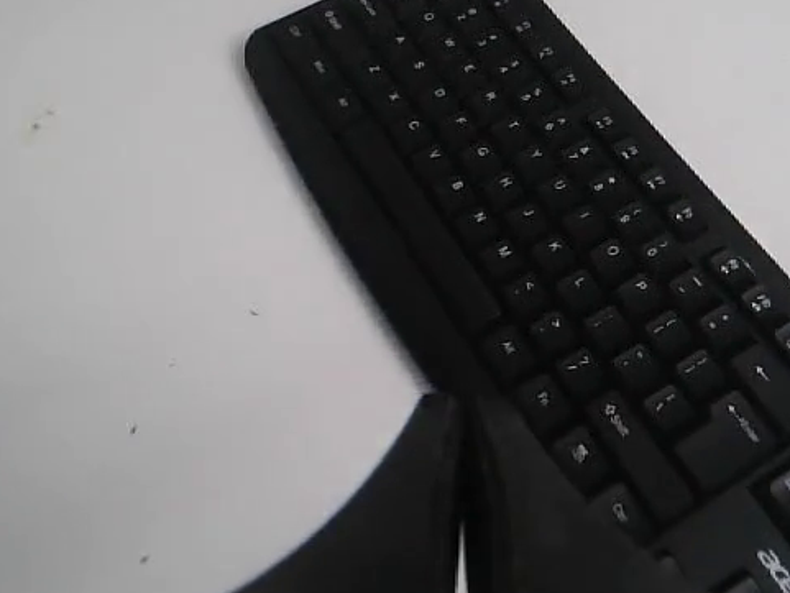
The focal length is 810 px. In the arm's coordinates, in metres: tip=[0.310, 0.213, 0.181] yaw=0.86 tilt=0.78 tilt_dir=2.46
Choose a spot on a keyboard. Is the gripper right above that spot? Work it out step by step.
Keyboard: pixel (555, 268)
Spot straight below the gripper: (454, 581)
Gap right in the picture ≈ 0.039 m
Gap up in the picture ≈ 0.120 m
Picture right, in the arm's axes = (cos(yaw), sin(yaw)) = (cos(0.86), sin(0.86)) = (0.652, 0.758)
Picture up, in the arm's axes = (-sin(yaw), cos(yaw)) = (-0.758, 0.652)
Move = gap right * picture right + gap up * picture up = 0.039 * (0.652, 0.758) + 0.120 * (-0.758, 0.652) = (-0.066, 0.108) m
Target = tip + move = (0.310, 0.213) + (-0.066, 0.108) = (0.244, 0.321) m
Length of the move = sqrt((-0.066)^2 + 0.108^2) = 0.127 m
Lined up (within 0.02 m)? 0.127 >= 0.02, so no
